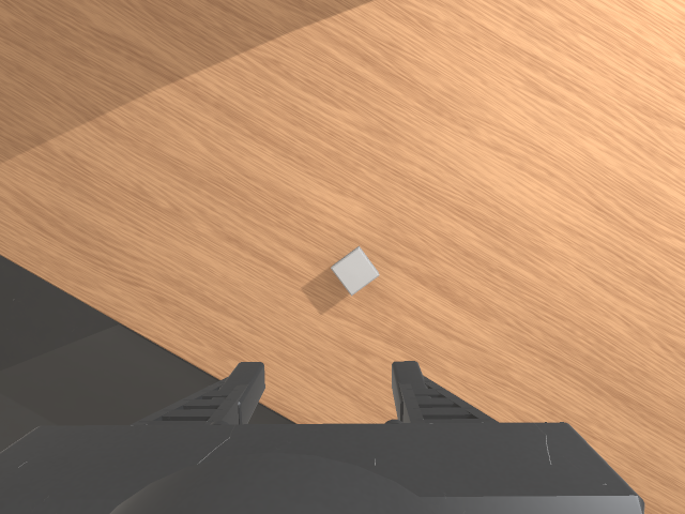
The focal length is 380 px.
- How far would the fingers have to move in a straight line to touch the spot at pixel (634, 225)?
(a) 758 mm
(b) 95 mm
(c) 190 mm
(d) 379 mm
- (d) 379 mm
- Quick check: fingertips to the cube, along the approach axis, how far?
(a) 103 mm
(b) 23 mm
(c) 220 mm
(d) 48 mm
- (c) 220 mm
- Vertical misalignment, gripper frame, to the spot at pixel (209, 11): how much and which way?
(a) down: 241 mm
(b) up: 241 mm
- (b) up: 241 mm
